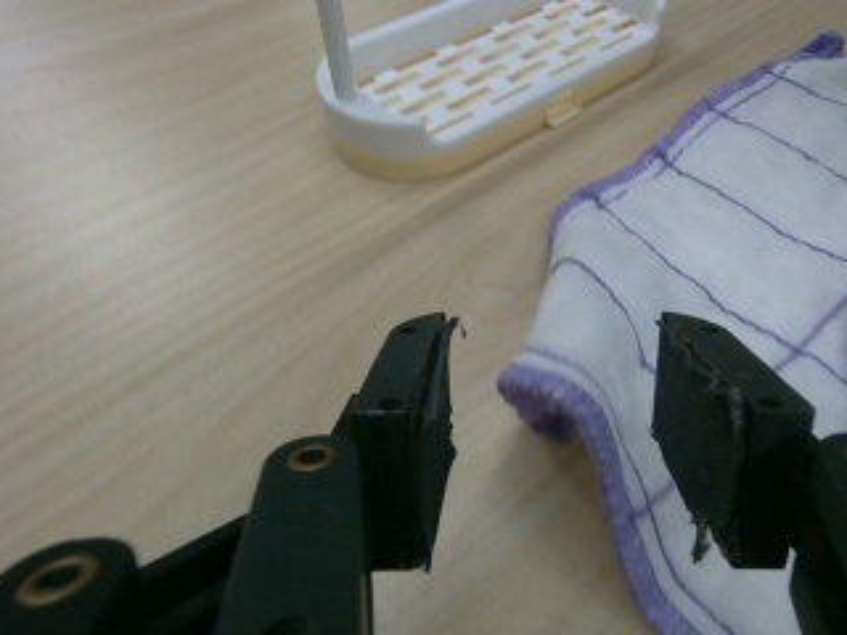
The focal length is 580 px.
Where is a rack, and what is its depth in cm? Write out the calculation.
Pixel: (475, 78)
Opposite edges: (318, 89), (607, 89)
Apparent size = 607 - 318 = 289 px
True size ≈ 11.9 cm
Depth = focal length * true size / apparent size = 580 * 11.9 / 289 = 23.9 cm
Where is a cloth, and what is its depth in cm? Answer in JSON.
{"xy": [795, 239], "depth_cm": 20.3}
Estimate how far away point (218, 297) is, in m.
0.181
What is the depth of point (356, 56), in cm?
22.4
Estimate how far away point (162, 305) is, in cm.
17.8
